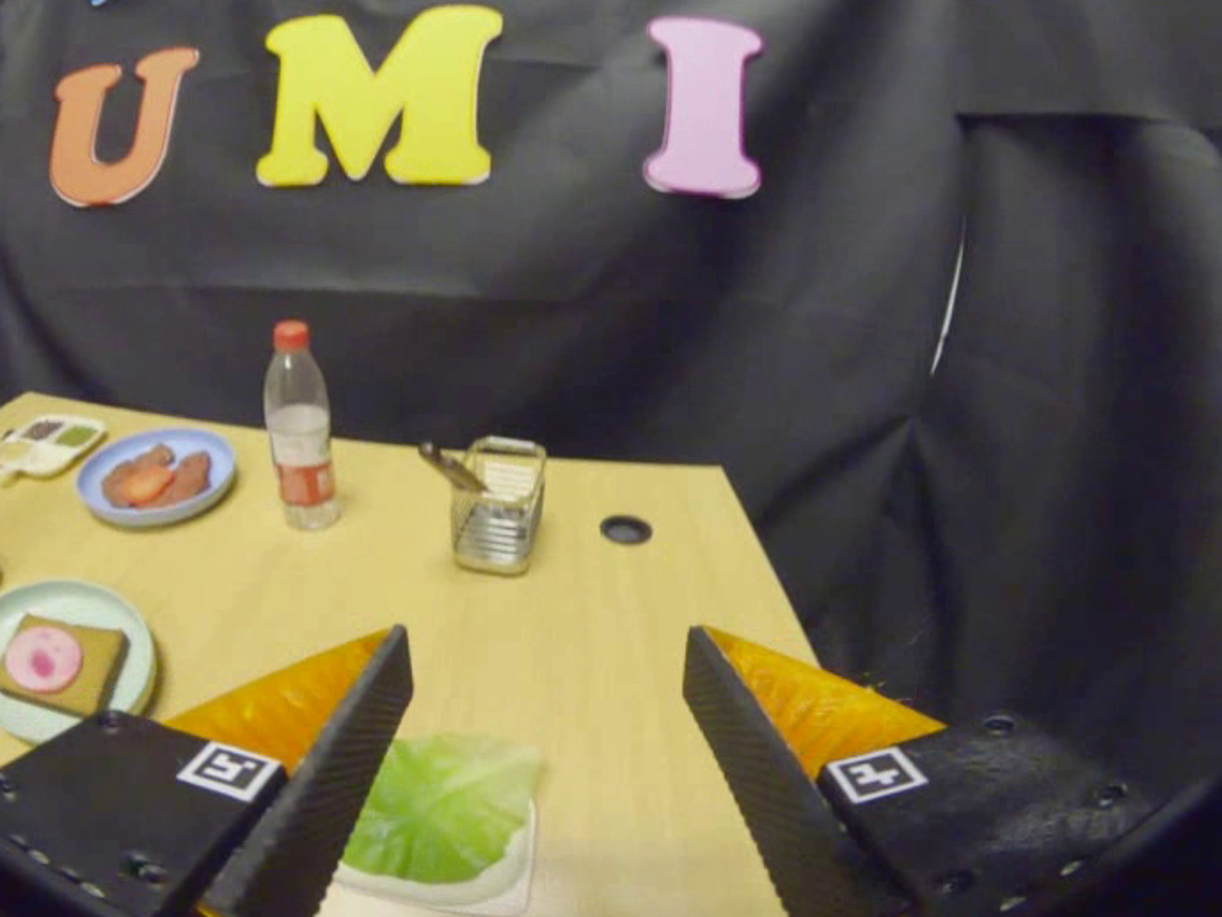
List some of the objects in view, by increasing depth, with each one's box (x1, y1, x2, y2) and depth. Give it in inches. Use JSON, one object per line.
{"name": "plastic bottle", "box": [265, 320, 339, 530], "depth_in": 18.3}
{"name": "metal wire basket", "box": [451, 435, 545, 576], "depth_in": 19.0}
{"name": "brown meat piece", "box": [101, 444, 174, 508], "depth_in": 19.4}
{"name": "colorful foam letter", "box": [256, 5, 503, 187], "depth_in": 26.1}
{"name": "colorful foam letter", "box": [643, 16, 764, 199], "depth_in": 27.5}

